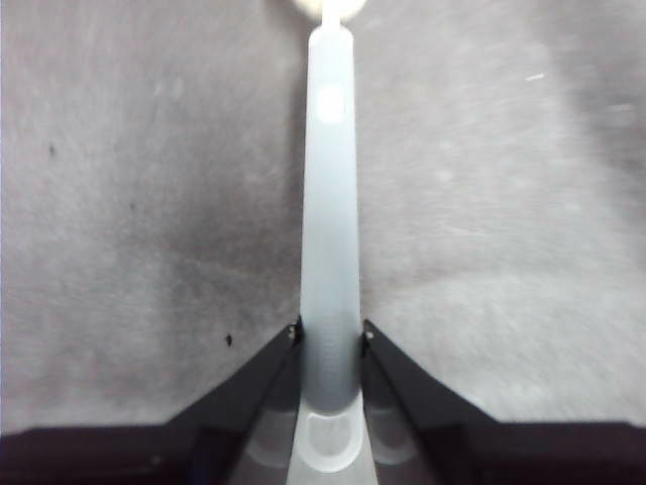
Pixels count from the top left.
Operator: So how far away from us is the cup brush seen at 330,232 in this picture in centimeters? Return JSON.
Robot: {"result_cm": 12.3}
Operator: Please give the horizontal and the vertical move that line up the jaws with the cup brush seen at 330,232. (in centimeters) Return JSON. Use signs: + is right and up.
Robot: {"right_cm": 0.0, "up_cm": 3.1}
